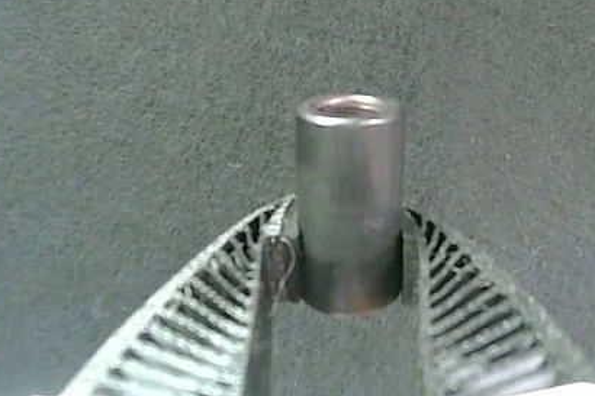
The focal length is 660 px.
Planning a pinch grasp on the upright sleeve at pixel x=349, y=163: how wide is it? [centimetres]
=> 2.0 centimetres
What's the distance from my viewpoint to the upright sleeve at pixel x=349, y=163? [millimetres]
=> 115 millimetres
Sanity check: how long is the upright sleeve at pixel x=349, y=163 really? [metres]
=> 0.040 metres
